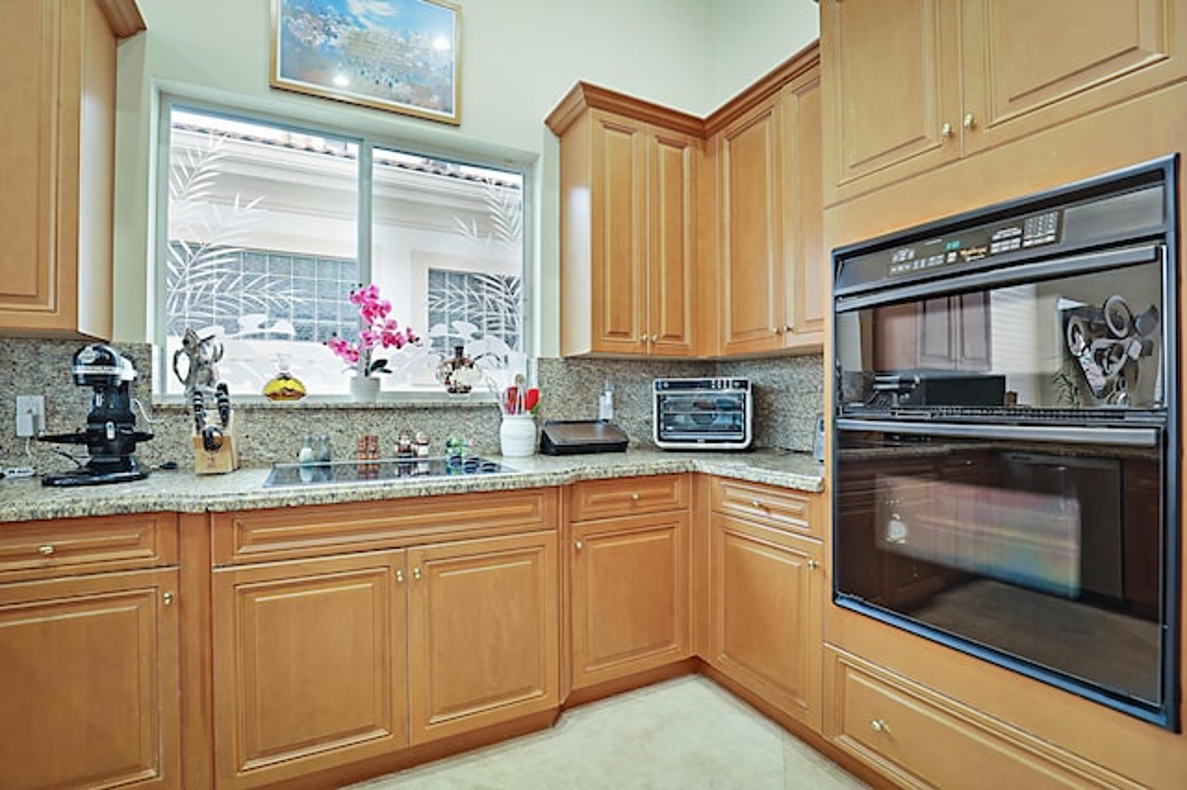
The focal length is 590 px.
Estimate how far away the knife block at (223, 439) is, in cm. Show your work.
Opposite edges: (229, 421), (229, 473)
Actual size ~ 18.0 cm
Size in the image = 473 - 421 = 52 px
Distance from the camera = focal length * actual size / size in the image = 590 * 18.0 / 52 = 204.2 cm
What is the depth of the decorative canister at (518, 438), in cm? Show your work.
Opposite edges: (518, 414), (518, 458)
Actual size ~ 19.6 cm
Size in the image = 458 - 414 = 44 px
Distance from the camera = focal length * actual size / size in the image = 590 * 19.6 / 44 = 262.8 cm
